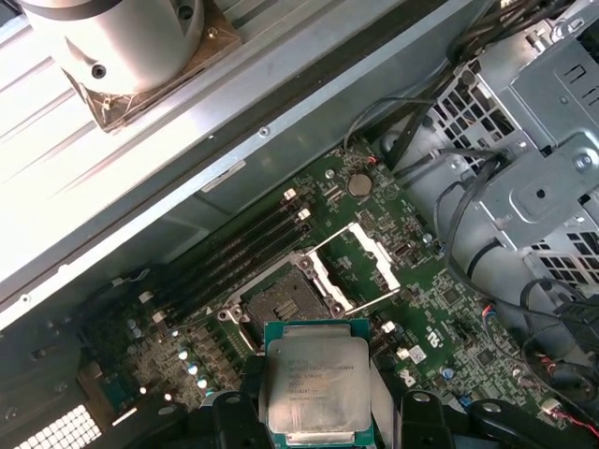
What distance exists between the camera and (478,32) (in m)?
0.250

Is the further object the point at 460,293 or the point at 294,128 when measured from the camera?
the point at 460,293

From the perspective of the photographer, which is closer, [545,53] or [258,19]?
[545,53]

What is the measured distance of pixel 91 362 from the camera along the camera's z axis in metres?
0.294

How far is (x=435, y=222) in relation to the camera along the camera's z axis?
310 mm

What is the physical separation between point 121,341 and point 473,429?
298 millimetres

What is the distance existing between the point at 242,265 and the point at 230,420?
0.224 meters

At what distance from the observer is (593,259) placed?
0.262m

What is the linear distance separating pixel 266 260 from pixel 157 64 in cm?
19.9

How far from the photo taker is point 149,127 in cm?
35.6

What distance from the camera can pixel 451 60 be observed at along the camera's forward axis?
0.957 feet

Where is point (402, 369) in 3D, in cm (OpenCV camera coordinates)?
(8.7, 11.5, 30.4)

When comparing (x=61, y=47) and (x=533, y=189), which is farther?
(x=61, y=47)

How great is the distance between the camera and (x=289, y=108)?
0.583ft

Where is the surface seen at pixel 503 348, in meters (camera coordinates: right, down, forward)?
(0.175, 0.102, 0.312)

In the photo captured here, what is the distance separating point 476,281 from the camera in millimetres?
329

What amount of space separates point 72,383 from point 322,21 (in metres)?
0.375
